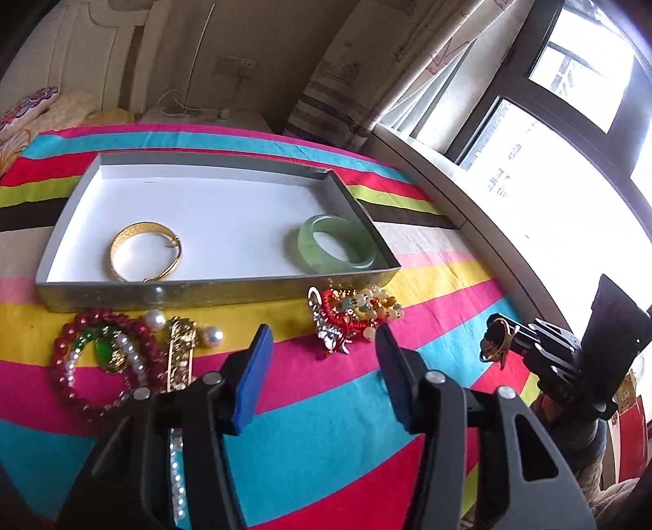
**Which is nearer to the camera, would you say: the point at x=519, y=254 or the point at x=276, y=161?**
the point at x=276, y=161

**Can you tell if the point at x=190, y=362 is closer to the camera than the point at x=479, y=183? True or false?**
true

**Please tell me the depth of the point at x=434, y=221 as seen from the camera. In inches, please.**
roughly 17.4 in

